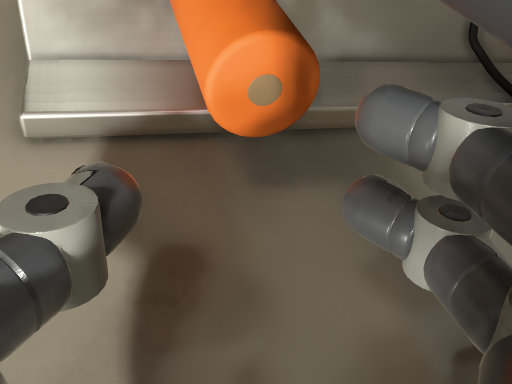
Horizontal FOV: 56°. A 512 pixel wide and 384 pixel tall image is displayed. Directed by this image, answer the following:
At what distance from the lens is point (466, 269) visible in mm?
119

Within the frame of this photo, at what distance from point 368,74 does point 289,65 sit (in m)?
0.153

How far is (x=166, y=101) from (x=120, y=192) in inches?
5.09

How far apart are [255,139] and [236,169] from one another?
0.031m

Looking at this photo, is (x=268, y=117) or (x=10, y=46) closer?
(x=268, y=117)

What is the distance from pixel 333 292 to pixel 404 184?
0.092m

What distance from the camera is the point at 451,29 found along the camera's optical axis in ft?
1.118

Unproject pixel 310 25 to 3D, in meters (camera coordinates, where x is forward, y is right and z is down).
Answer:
(0.310, 0.035, -0.107)

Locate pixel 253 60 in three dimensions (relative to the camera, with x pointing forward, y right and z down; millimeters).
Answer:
(180, -1, -49)

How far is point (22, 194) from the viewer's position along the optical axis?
0.130m

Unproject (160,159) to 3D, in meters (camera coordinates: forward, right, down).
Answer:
(0.249, -0.049, -0.017)

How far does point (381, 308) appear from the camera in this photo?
19.7 cm

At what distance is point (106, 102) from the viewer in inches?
9.96

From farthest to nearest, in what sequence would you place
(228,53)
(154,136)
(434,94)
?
1. (434,94)
2. (154,136)
3. (228,53)

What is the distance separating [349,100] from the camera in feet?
0.957

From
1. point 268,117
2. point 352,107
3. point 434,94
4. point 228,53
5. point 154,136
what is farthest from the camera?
point 434,94

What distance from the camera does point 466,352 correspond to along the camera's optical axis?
0.612ft

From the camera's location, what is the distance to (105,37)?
0.281 metres

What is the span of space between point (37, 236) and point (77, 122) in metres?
0.143

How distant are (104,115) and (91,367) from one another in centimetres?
13.2

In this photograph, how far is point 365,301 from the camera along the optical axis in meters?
0.198

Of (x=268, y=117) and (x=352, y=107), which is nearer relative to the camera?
(x=268, y=117)

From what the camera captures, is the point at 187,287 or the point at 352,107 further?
the point at 352,107
